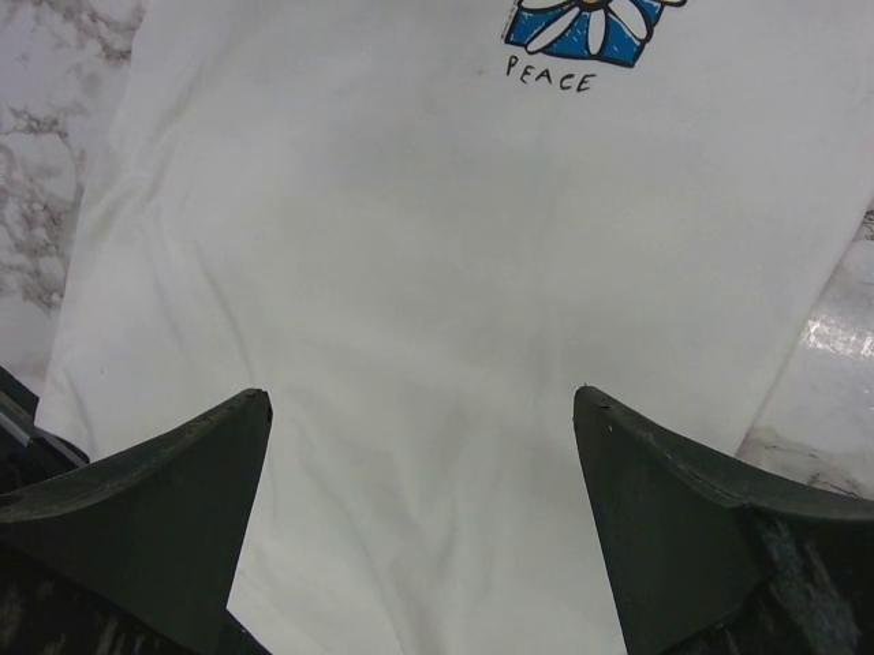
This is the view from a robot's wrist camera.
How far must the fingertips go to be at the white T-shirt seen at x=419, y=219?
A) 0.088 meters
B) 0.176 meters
B)
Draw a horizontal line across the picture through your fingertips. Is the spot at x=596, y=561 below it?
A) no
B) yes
B)
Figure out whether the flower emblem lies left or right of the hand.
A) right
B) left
A)
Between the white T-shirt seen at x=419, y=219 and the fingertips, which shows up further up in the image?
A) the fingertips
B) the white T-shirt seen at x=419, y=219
B)
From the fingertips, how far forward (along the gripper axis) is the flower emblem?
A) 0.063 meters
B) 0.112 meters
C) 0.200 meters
C)
